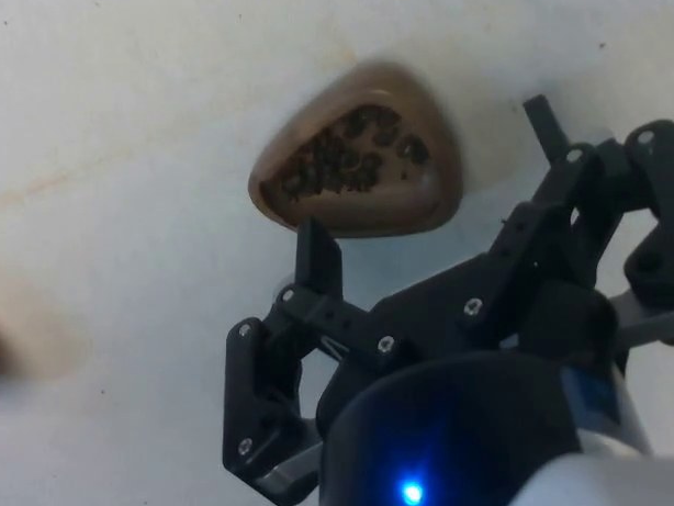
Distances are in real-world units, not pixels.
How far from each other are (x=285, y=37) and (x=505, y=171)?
0.109 m

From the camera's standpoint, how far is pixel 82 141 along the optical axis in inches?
12.65

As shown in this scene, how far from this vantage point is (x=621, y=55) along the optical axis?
0.252 m

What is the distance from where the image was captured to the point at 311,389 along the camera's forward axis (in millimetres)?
418

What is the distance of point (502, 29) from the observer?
253mm

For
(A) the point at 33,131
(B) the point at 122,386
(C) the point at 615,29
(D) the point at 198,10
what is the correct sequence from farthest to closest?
1. (B) the point at 122,386
2. (A) the point at 33,131
3. (D) the point at 198,10
4. (C) the point at 615,29

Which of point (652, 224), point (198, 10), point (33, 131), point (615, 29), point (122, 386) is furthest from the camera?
point (122, 386)

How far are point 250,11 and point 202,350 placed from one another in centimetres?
21.8

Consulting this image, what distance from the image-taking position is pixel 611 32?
0.247 m

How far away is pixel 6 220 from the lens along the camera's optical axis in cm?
36.6

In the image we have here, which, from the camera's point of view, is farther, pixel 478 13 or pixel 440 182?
pixel 440 182

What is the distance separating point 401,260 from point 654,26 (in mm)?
150

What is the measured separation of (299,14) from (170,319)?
206mm

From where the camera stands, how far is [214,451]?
485 millimetres

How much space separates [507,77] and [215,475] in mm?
376

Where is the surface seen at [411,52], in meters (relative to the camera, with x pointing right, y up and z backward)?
(0.029, 0.079, -0.264)

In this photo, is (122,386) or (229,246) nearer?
(229,246)

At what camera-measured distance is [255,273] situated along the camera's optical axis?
36.0 centimetres

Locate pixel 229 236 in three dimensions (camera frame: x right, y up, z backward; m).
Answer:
(-0.055, 0.008, -0.345)

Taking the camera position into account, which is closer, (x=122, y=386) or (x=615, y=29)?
(x=615, y=29)

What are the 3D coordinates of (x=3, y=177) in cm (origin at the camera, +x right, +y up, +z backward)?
(-17.0, 3.9, -34.5)

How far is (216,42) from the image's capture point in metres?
0.277

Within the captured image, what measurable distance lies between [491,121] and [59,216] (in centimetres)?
22.8
